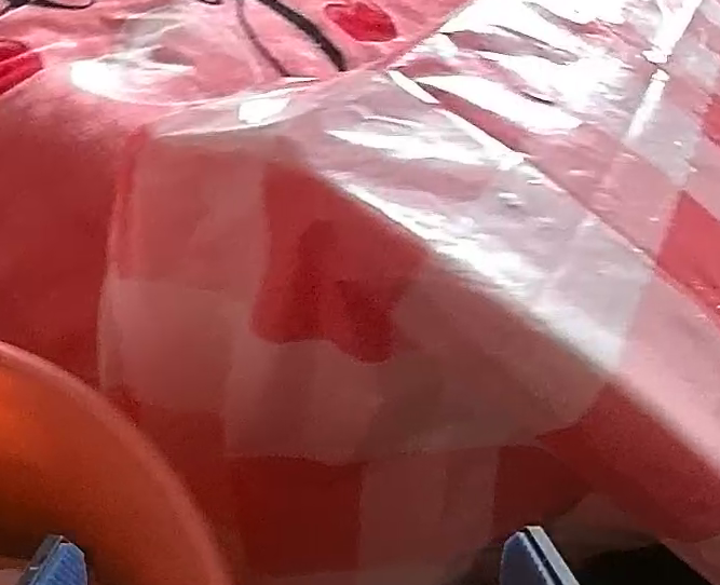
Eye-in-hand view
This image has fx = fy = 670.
Find the depth of the spot at pixel (223, 282). Answer in a sentence. The camera sees the spot at pixel (223, 282) at a depth of 213 mm.
Find the depth of the spot at pixel (230, 55). Answer in a sentence. The camera sees the spot at pixel (230, 55) at a depth of 344 mm.
Find the depth of the spot at pixel (8, 361). Answer in a sentence. The camera sees the spot at pixel (8, 361) at a depth of 184 mm.
Find the depth of the spot at pixel (426, 226). Answer in a sentence. The camera sees the spot at pixel (426, 226) at a depth of 178 mm.
Find the depth of the spot at pixel (506, 33). Answer in a sentence. The camera sees the spot at pixel (506, 33) at a depth of 254 mm.
Find the depth of the spot at pixel (239, 478). Answer in a sentence. The camera sees the spot at pixel (239, 478) at a depth of 240 mm.
